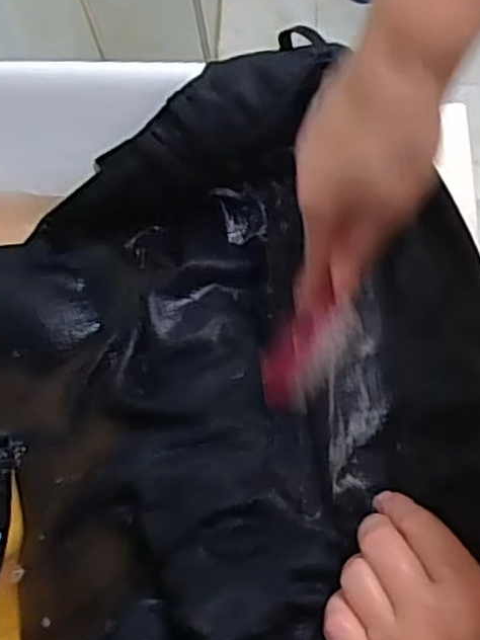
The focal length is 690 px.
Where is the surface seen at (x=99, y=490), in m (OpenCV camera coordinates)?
(-0.084, 0.106, 0.426)

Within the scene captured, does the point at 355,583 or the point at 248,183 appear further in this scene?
the point at 248,183

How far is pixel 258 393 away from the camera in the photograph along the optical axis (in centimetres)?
42.4

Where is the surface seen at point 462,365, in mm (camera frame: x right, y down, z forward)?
(112, 23, 336)

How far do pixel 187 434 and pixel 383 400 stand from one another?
12.3 cm

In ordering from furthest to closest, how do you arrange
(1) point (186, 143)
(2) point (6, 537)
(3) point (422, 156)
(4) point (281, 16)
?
(4) point (281, 16) → (1) point (186, 143) → (2) point (6, 537) → (3) point (422, 156)

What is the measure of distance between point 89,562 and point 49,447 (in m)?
0.08

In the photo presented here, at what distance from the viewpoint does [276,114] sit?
462 mm

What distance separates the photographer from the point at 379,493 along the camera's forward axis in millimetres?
327

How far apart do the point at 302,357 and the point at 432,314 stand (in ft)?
0.30

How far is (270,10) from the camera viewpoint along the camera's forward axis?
169.7 cm

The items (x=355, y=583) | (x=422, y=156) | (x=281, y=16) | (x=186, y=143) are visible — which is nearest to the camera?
(x=355, y=583)

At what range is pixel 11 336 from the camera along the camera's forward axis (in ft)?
1.56

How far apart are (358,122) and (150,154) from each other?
18.9 cm

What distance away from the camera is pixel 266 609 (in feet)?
0.96

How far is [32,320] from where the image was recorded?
0.48 m

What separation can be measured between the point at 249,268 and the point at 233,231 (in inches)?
1.44

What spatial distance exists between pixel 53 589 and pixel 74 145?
28.8 centimetres

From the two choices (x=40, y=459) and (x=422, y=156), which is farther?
(x=40, y=459)

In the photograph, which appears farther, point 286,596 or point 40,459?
point 40,459

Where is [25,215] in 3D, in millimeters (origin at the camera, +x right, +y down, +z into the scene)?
(-149, -69, 540)

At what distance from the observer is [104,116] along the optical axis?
0.49 meters

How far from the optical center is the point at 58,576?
0.41 m
